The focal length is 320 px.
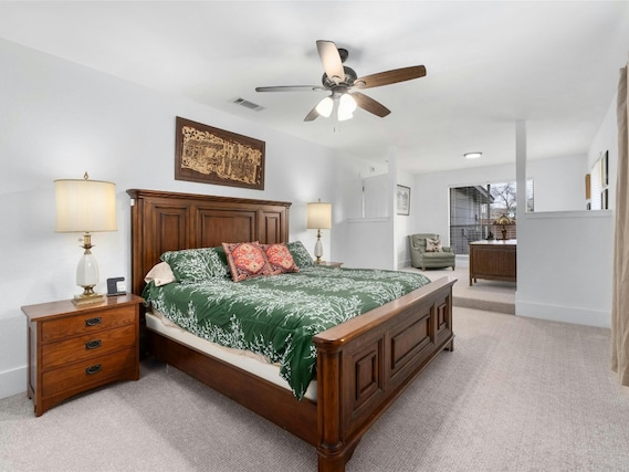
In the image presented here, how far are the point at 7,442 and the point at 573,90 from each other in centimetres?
517

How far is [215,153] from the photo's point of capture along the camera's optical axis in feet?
12.0

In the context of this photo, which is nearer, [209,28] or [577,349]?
[209,28]

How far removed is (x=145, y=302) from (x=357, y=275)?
6.17 feet

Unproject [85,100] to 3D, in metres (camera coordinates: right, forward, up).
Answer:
(-1.89, 2.70, 1.12)

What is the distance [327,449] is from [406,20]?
8.13 feet

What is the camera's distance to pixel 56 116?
8.39 ft

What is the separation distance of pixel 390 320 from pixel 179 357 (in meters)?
1.63

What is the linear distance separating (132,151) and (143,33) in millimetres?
1086

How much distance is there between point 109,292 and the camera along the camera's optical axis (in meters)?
2.63

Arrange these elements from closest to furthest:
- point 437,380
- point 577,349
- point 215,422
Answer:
1. point 215,422
2. point 437,380
3. point 577,349

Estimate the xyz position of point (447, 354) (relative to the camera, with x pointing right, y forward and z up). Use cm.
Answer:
(119, 289, -106)

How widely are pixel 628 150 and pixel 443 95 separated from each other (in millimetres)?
1736

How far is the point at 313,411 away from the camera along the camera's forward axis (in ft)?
5.09

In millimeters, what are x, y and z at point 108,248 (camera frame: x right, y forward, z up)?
(-1786, 2847, -107)

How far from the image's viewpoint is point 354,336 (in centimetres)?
149

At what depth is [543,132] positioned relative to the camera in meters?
4.64

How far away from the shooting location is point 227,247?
10.2 ft

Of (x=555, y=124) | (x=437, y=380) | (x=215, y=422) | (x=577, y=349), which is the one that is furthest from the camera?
(x=555, y=124)

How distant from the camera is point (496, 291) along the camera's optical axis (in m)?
4.96

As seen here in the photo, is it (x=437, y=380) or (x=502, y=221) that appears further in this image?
(x=502, y=221)

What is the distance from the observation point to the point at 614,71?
281 centimetres

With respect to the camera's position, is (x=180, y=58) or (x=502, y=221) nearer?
(x=180, y=58)
